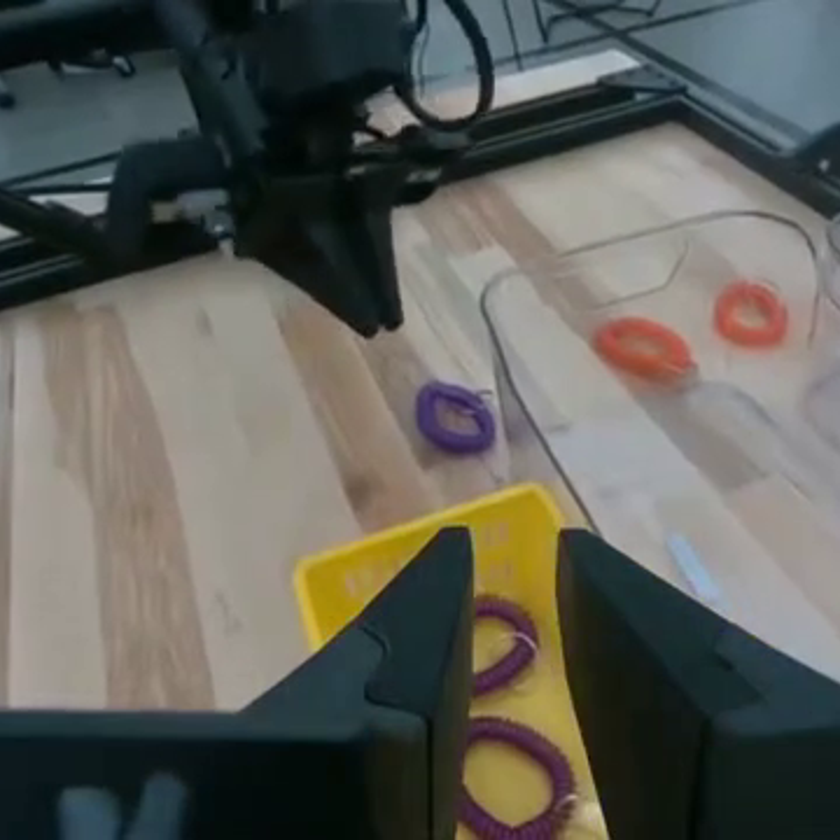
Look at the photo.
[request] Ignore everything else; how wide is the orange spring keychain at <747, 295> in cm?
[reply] 4.5 cm.
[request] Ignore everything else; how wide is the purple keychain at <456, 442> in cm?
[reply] 4.3 cm.
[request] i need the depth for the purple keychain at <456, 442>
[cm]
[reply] 42.5 cm.
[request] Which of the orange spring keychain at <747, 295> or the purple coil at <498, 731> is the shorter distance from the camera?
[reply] The purple coil.
